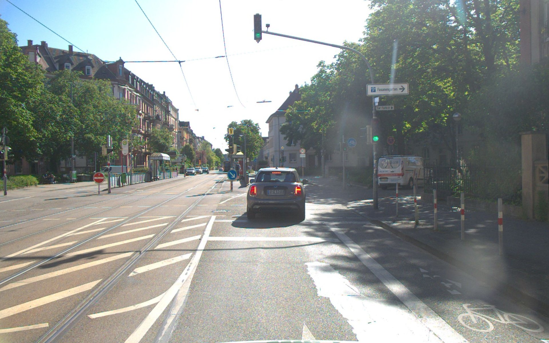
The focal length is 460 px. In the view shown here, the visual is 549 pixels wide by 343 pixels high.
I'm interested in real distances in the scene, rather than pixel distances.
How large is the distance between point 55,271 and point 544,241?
833 centimetres

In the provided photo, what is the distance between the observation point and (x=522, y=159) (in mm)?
11924

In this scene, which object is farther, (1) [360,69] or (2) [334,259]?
(1) [360,69]

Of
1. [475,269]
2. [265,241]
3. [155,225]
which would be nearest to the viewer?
[475,269]

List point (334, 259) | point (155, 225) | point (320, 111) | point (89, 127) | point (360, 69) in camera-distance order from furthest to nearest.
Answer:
point (89, 127) > point (320, 111) > point (360, 69) > point (155, 225) > point (334, 259)

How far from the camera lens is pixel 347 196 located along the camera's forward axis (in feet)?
74.3

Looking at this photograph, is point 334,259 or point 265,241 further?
point 265,241

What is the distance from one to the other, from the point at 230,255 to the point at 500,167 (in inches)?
345

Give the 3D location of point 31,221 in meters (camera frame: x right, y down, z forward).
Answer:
(-7.31, 1.47, 13.62)

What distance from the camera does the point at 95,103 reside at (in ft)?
185

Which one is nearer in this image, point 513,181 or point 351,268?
point 351,268

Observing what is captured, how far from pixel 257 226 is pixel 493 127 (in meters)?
7.02

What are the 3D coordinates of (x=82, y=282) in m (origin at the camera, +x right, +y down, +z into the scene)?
(-2.58, 1.42, 6.06)

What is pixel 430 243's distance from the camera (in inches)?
352

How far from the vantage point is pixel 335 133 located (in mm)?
36931

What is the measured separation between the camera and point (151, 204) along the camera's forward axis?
18.8 meters

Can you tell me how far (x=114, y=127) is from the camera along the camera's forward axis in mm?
63051

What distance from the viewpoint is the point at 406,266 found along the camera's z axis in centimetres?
722

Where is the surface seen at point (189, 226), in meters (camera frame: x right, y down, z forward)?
(-2.25, 1.38, 11.58)

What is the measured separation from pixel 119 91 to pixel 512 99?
7546cm

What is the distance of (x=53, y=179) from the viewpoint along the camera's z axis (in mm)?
46005

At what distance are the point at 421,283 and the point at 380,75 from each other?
19.5 m

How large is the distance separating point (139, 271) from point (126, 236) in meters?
3.76
